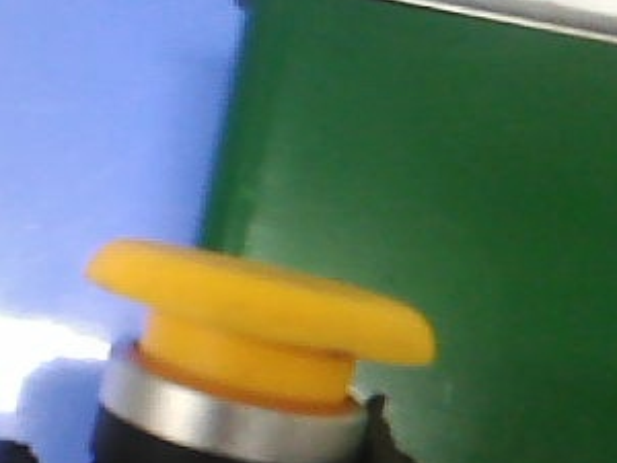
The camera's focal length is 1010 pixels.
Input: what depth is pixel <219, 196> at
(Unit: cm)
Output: 19.1 cm
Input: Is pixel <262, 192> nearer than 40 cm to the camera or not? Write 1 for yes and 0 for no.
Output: 1
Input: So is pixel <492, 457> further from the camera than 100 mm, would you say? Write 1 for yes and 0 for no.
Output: 1
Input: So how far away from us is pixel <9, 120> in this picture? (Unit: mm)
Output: 246 mm
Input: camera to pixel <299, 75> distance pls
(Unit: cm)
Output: 19.2 cm
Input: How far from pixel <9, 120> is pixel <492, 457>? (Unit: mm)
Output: 140 mm
